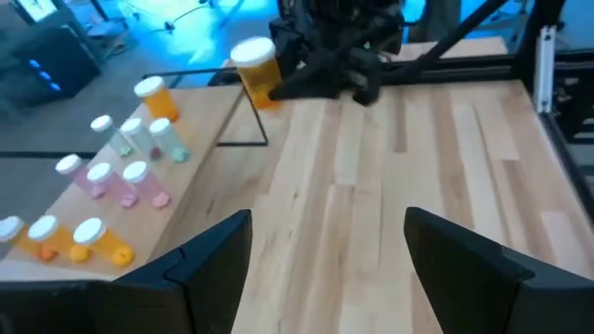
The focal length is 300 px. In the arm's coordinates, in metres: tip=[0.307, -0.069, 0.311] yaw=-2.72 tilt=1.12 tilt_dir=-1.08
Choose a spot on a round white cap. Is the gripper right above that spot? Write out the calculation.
Round white cap: at (42, 230)
Spot straight below the gripper: below the image
Offset right in the image ≈ -0.290 m
Offset up in the image ≈ 0.101 m
Image right, in the arm's axes = (cos(yaw), sin(yaw)) = (cos(-2.72), sin(-2.72)) = (-0.912, -0.409)
Image up, in the arm's axes = (-sin(yaw), cos(yaw)) = (0.409, -0.912)
Move = offset right · image right + offset up · image up = -0.290 · (-0.912, -0.409) + 0.101 · (0.409, -0.912) = (0.306, 0.026) m
New position = tip + move = (0.307, -0.069) + (0.306, 0.026) = (0.613, -0.043) m
Distance to move = √(0.306² + 0.026²) = 0.307 m
Lined up (within 0.02 m)? 0.307 ≥ 0.02, so no
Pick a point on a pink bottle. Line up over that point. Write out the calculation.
Pink bottle: at (102, 175)
Spot straight below the gripper: below the image
Offset right in the image ≈ -0.259 m
Offset up in the image ≈ 0.171 m
Image right, in the arm's axes = (cos(yaw), sin(yaw)) = (cos(-2.72), sin(-2.72)) = (-0.912, -0.409)
Image up, in the arm's axes = (-sin(yaw), cos(yaw)) = (0.409, -0.912)
Move = offset right · image right + offset up · image up = -0.259 · (-0.912, -0.409) + 0.171 · (0.409, -0.912) = (0.306, -0.050) m
New position = tip + move = (0.307, -0.069) + (0.306, -0.050) = (0.613, -0.119) m
Distance to move = √(0.306² + (-0.050)²) = 0.310 m
Already lined up (within 0.02 m)? 0.310 ≥ 0.02, so no
